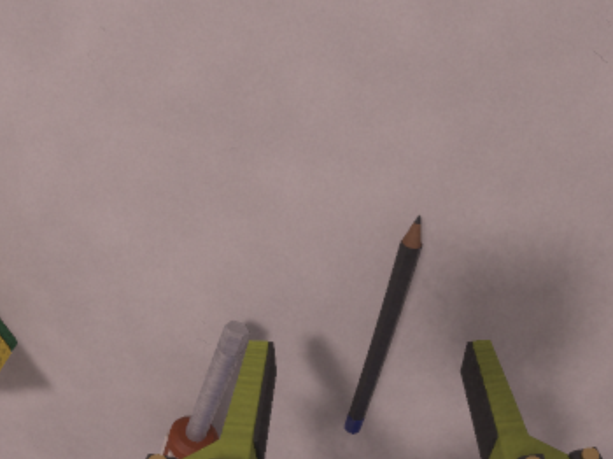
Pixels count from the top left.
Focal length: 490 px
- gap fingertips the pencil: 0.031 metres
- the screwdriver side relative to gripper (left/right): left
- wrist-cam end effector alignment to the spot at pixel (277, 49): left 0.027 metres and up 0.083 metres
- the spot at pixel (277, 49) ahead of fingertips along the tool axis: 0.033 metres
